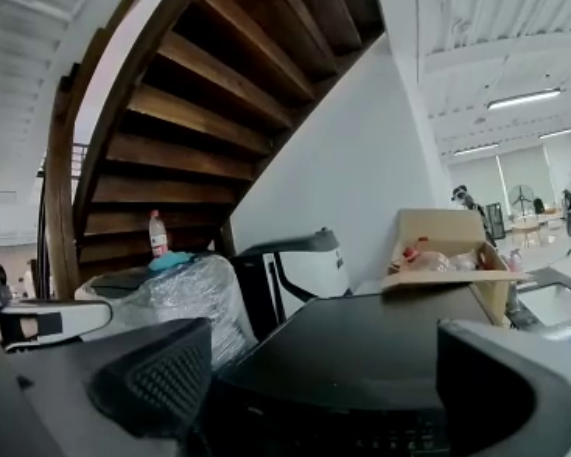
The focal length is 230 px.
Report the point-to-point distance between the spot at (322, 111) and the spot at (360, 126). [m] Return JSON.
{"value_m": 0.32}
whats closer to the camera the spot at (389, 384) or the spot at (422, 272)
Return JSON.
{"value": "spot at (389, 384)"}
How much distance separates the camera from the spot at (322, 111)? [m] Return JSON.
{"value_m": 1.67}
Which has the larger depth value, the spot at (486, 72) or the spot at (227, 341)? Return JSON.
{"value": "spot at (486, 72)"}
The spot at (389, 384) to the spot at (217, 132), how far? [m] Return JSON.
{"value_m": 1.42}
Going by depth from the camera, is the spot at (360, 126) the nearer one relative to the spot at (217, 132)? Return JSON.
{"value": false}
